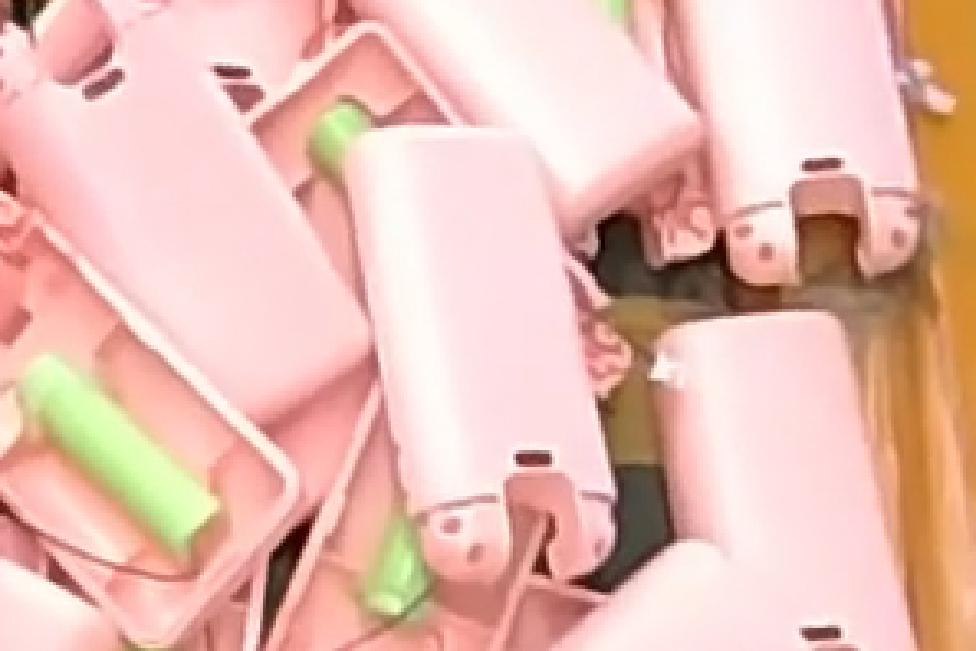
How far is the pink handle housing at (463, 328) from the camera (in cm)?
39.0
